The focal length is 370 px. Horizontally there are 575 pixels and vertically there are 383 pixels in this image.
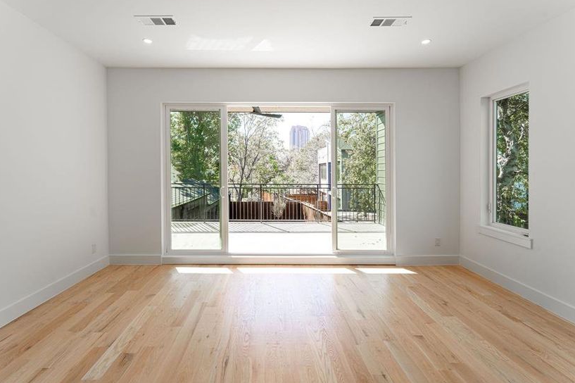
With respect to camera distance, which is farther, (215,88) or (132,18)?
(215,88)

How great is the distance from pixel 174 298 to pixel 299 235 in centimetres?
402

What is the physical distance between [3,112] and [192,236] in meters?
2.69

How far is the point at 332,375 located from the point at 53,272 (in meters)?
3.04

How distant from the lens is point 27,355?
2450 millimetres

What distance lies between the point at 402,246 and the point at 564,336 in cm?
233

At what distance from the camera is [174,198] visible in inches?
200

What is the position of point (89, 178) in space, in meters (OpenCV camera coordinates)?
(-2.41, -0.16, 4.43)

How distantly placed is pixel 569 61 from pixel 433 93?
1.89 meters

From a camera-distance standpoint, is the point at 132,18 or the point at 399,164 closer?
the point at 132,18

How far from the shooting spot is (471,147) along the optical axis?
475 cm

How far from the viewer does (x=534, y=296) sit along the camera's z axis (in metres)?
3.60

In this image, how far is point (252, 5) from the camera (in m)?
3.07

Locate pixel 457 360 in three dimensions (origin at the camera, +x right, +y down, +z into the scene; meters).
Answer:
(1.10, 1.09, 2.43)

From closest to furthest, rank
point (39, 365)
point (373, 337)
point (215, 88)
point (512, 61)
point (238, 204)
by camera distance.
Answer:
point (39, 365) < point (373, 337) < point (512, 61) < point (215, 88) < point (238, 204)

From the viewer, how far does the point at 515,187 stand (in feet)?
13.5

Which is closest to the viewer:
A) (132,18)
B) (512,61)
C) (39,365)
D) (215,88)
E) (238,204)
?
(39,365)

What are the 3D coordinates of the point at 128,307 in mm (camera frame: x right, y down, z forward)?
(-1464, 1064, 3369)

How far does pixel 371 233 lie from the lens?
5207mm

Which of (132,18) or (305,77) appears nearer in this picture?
(132,18)

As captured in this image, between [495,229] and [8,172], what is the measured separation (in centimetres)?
488

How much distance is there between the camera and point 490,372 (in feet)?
7.48

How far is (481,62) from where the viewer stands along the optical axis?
14.8 ft
